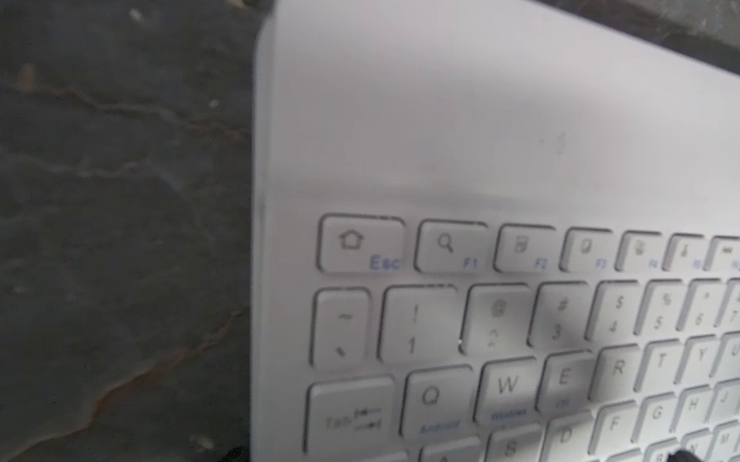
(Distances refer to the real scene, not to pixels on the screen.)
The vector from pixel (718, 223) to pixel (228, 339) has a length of 13 centimeters.
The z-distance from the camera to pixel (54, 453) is 9 centimeters.
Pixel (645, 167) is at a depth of 8 centimeters.
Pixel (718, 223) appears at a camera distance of 10 centimeters.
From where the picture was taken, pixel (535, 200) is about 8 centimeters away.
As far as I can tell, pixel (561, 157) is 8 centimeters from the camera.
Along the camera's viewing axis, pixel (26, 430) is 9 centimeters out.
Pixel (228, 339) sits 10 centimeters from the camera.
